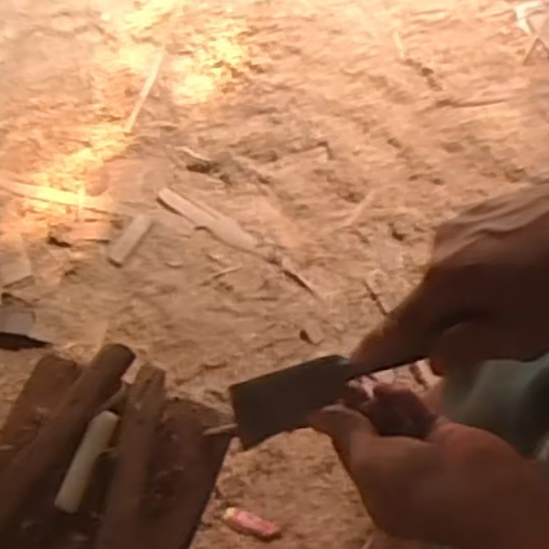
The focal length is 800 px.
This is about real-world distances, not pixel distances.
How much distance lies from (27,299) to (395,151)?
2.285 ft

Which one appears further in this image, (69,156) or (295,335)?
(69,156)

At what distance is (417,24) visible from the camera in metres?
1.543

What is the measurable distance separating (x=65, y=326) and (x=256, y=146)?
1.553 ft

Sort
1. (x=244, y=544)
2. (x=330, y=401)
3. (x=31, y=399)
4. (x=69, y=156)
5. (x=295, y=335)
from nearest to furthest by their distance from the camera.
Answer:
1. (x=330, y=401)
2. (x=31, y=399)
3. (x=244, y=544)
4. (x=295, y=335)
5. (x=69, y=156)

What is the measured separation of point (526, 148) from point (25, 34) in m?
0.970

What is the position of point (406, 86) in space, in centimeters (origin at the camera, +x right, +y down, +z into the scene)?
(24.8, -35.3, 149.4)

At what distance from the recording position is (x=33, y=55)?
149.6 centimetres

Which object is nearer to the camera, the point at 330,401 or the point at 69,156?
the point at 330,401

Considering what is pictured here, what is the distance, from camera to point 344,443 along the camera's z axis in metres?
0.497

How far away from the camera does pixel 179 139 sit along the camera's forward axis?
56.95 inches

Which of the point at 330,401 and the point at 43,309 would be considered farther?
the point at 43,309

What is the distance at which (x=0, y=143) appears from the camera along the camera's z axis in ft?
4.695

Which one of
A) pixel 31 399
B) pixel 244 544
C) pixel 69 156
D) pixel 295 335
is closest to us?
pixel 31 399

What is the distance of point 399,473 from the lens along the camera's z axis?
430 mm

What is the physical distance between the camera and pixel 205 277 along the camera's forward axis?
1.345 meters

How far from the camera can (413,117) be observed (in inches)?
57.97

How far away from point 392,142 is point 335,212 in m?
0.175

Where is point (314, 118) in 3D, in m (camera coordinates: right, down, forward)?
(0.075, -0.290, 1.475)

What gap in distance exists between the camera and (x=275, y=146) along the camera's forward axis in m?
1.454

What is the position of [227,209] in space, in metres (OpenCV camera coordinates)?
(-0.083, -0.115, 1.406)

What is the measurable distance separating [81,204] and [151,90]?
25.4cm

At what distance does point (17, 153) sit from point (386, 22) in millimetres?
747
